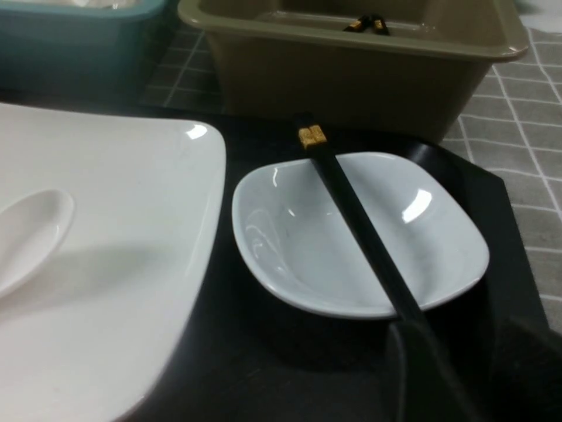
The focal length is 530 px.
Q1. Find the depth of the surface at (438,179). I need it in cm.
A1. About 36.3 cm.

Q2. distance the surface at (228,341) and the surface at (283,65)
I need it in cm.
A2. About 19.7 cm.

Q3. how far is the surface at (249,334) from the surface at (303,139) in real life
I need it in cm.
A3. About 13.7 cm.

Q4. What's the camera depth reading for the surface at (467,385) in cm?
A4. About 24.2 cm.

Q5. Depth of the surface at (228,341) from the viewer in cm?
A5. About 26.5 cm.

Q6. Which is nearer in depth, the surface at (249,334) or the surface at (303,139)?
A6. The surface at (249,334).

